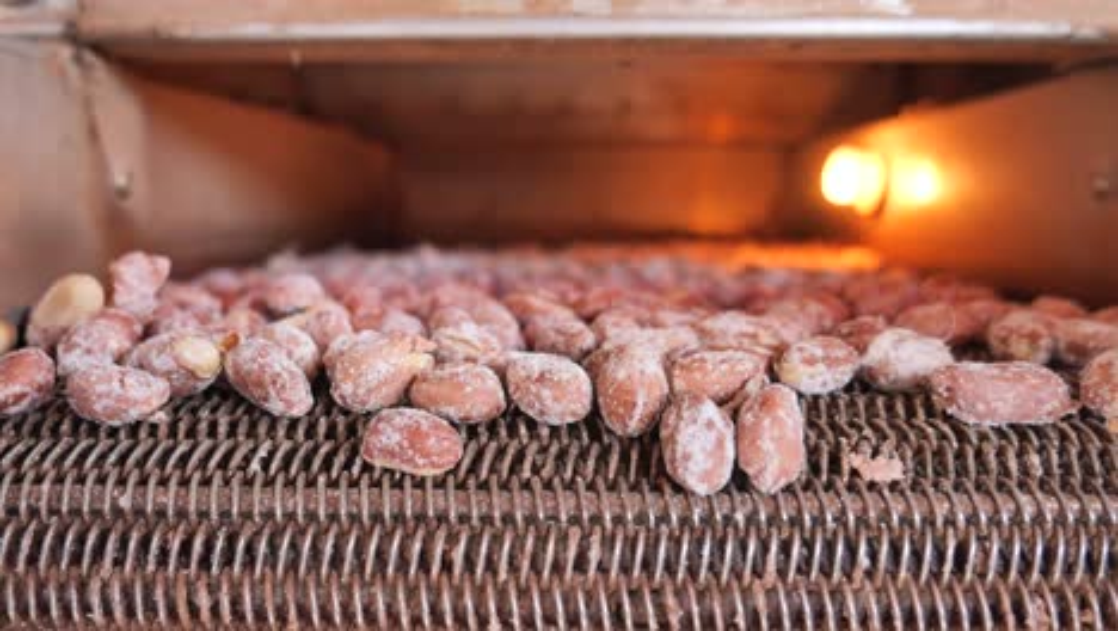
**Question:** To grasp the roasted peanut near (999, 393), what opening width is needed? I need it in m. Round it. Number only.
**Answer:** 0.01

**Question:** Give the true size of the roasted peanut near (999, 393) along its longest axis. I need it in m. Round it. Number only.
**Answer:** 0.02

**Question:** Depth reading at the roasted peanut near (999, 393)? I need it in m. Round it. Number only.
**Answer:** 0.17

